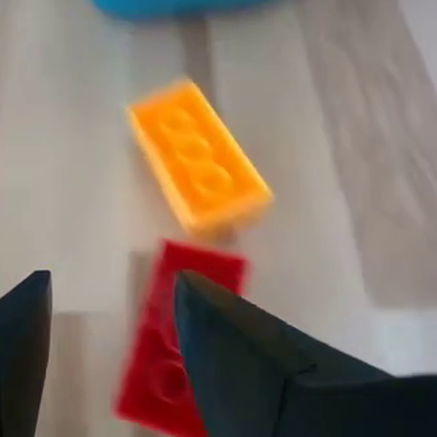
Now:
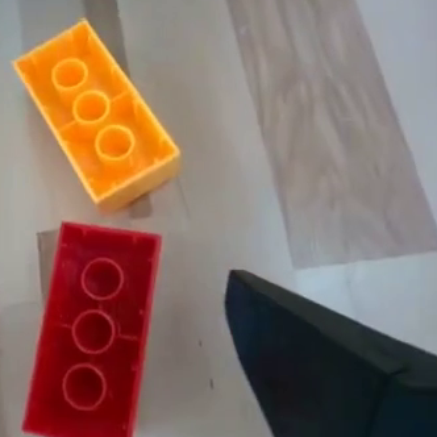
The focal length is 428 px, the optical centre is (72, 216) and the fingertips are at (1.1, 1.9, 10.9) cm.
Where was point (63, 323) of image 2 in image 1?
[155, 325]
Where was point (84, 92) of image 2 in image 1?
[188, 137]
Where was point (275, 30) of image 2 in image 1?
[357, 102]
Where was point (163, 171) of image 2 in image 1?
[253, 207]
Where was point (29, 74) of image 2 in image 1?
[141, 118]
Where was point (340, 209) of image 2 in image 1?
[417, 260]
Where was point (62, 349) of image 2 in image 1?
[153, 347]
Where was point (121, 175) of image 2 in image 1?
[216, 205]
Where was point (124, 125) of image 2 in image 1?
[220, 166]
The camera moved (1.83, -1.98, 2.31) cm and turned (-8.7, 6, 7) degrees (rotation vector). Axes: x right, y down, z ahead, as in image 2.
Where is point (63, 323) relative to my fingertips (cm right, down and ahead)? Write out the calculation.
In image 1: (155, 325)
Lens distortion: small
With the camera's turn undone = (155, 325) rotated by (8.7, -6, -7) degrees = (116, 249)
Parallax in y = 249 - 323 = -74 px
Pixels from centre = 249 - 216 = 33 px
Depth = (focal length * move down - pixels from centre * move ahead) / parallax = (428 * (-1.98) - 33 * 2.31) / (-74) = (-847.44 - 76.23) / (-74) = -923.67 / (-74) = 12.5 cm
Right of the camera = (x - centre x) * depth / focal length = (63 - 72) * 12.5 / 428 = -0.3 cm
Down from the camera = (y - centre y) * depth / focal length = (323 - 216) * 12.5 / 428 = 3.1 cm
Offset = (right, down, depth) - fingertips = (-0.3, 3.1, 12.5) - (1.1, 1.9, 10.9) = (-1.4, 1.2, 1.6) cm
Is that point where the fingertips would close? maybe
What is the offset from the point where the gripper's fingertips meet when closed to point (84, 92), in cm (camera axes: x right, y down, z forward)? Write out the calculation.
In image 1: (188, 137)
Lens distortion: small
With the camera's turn undone = (188, 137) rotated by (8.7, -6, -7) degrees = (130, 59)
Parallax in x = 130 - 84 = 46 px
Pixels from centre = 130 - 72 = 58 px
Depth = (focal length * move right - pixels from centre * move ahead) / parallax = (428 * 1.83 - 58 * 2.31) / 46 = (783.24 - 133.98) / 46 = 649.26 / 46 = 14.1 cm
Right of the camera = (x - centre x) * depth / focal length = (84 - 72) * 14.1 / 428 = 0.4 cm
Down from the camera = (y - centre y) * depth / focal length = (92 - 216) * 14.1 / 428 = -4.1 cm
Offset = (right, down, depth) - fingertips = (0.4, -4.1, 14.1) - (1.1, 1.9, 10.9) = (-0.7, -6.0, 3.2) cm
Is that point where the fingertips would close? no
